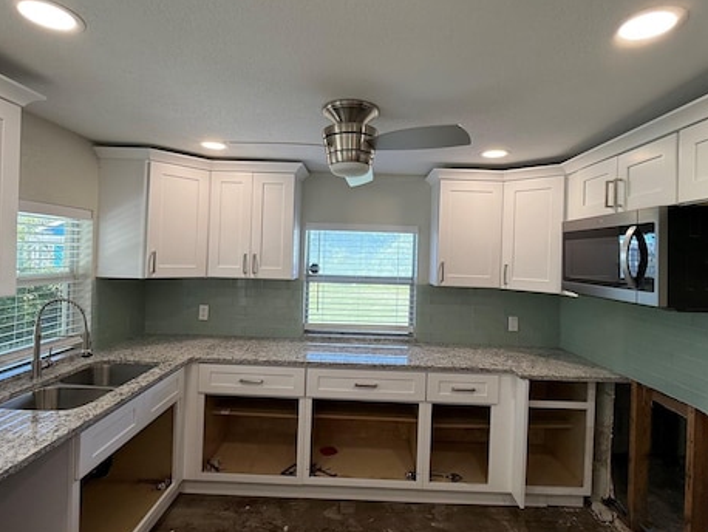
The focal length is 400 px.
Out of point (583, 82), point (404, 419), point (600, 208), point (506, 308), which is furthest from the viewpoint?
point (506, 308)

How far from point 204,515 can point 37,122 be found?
2.36 metres

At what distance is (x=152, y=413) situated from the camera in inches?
84.5

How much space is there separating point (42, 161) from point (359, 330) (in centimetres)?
232

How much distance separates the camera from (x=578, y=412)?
255 cm

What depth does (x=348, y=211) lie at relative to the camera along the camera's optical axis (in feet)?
10.5

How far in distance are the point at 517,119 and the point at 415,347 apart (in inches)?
69.9

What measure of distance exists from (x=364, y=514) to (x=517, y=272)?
1.82 metres

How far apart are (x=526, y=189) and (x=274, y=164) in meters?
1.76

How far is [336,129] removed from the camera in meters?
1.76

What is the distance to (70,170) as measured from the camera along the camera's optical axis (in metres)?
2.36

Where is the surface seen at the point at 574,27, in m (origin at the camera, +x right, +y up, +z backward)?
(0.65, 0.70, -1.15)

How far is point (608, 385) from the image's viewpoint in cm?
250

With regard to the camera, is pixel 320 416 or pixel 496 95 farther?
pixel 320 416

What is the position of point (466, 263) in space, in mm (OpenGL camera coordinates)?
(804, 22, -2860)

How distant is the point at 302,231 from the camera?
10.5 ft

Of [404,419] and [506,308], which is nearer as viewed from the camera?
[404,419]

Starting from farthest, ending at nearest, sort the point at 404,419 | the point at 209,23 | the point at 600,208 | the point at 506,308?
the point at 506,308 → the point at 404,419 → the point at 600,208 → the point at 209,23

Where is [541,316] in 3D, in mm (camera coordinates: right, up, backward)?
(1476, -388, -3148)

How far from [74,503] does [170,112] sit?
1723 mm

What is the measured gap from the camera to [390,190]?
3.21 metres

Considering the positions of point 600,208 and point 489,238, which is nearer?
point 600,208

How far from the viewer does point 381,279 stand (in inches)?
128
